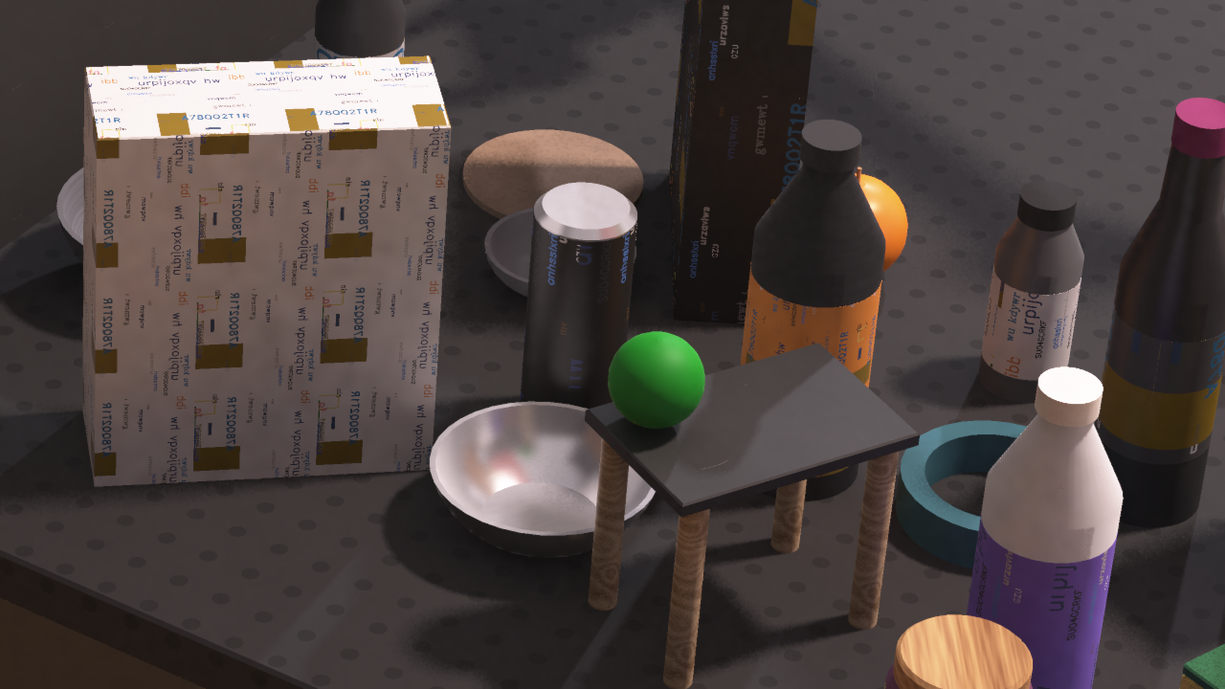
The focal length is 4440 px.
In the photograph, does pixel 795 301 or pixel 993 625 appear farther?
pixel 795 301

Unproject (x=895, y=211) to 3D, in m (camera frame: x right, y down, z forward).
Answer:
(0.156, -0.073, 2.440)

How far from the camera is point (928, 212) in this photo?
2529mm

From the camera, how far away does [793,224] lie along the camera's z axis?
7.249 ft

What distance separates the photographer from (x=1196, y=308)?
221.3cm

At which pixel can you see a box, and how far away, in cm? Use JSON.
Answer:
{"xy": [262, 268], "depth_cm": 219.6}

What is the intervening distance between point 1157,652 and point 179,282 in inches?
20.38

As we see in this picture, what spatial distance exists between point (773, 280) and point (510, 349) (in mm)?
214

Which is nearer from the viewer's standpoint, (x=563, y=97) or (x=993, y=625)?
(x=993, y=625)

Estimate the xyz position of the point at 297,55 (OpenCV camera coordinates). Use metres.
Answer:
(-0.187, -0.171, 2.627)

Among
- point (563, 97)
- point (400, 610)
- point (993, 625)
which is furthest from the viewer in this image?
point (563, 97)

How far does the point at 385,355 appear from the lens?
2.24 metres

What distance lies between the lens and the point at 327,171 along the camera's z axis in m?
2.17

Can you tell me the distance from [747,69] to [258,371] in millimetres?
311

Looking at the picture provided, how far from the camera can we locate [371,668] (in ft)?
7.04

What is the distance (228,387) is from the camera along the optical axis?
7.322ft

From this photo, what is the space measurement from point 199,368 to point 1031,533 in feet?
1.45

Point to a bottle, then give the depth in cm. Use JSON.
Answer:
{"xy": [1033, 293], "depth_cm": 233.6}

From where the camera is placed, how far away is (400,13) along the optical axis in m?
2.45
